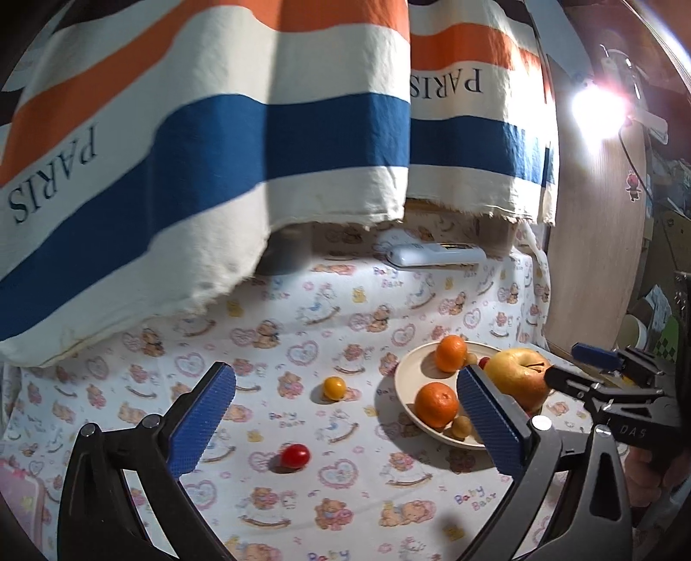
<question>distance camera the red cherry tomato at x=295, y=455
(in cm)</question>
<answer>20.0 centimeters or so.</answer>
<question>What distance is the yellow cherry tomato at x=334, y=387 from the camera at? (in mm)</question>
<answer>Around 286 millimeters.</answer>
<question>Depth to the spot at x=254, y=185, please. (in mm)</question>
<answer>About 159 millimeters.</answer>
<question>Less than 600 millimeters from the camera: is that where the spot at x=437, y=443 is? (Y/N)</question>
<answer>Y</answer>
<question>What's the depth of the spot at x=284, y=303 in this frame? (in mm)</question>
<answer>Estimated at 262 millimeters.</answer>
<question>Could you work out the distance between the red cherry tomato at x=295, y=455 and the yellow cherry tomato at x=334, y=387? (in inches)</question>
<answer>The distance is about 3.9 inches.</answer>
